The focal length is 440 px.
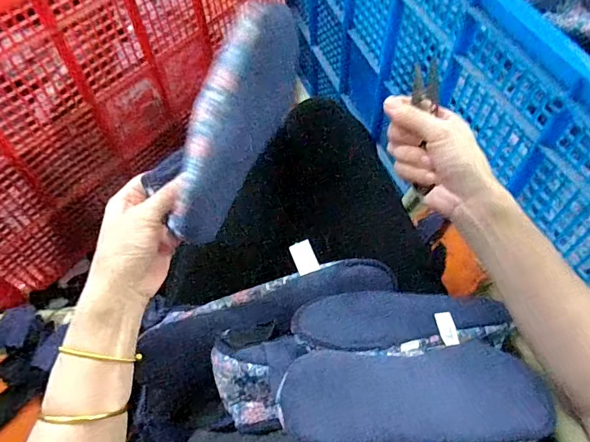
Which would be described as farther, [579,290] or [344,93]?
[344,93]

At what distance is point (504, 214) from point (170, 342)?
327 mm

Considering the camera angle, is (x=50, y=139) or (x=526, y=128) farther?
(x=50, y=139)

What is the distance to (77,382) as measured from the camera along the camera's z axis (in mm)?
335

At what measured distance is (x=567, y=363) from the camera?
13.63 inches

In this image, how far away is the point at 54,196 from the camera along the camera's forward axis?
88.4cm

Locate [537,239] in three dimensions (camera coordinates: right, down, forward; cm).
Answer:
(20.3, 1.5, 35.3)

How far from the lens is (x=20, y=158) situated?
0.791 metres

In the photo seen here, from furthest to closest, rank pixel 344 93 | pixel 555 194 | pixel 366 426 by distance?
1. pixel 344 93
2. pixel 555 194
3. pixel 366 426

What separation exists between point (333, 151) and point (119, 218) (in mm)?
294

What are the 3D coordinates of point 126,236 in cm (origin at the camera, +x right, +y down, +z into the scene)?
(-12.8, 1.3, 35.6)

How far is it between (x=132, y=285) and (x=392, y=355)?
0.214 m

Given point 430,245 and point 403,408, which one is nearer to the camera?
point 403,408

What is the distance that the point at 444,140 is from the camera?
0.362 metres

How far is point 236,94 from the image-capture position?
0.407m

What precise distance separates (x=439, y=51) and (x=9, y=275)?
84.8 centimetres

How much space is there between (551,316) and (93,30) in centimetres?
80.7

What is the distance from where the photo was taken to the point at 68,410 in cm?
33.0

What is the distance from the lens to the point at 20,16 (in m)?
0.686

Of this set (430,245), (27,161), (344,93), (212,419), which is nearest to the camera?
(212,419)

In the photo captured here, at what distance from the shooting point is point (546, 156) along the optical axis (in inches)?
18.06

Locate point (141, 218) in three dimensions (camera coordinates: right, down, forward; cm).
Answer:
(-11.9, -0.1, 36.2)

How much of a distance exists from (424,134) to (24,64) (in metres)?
0.645
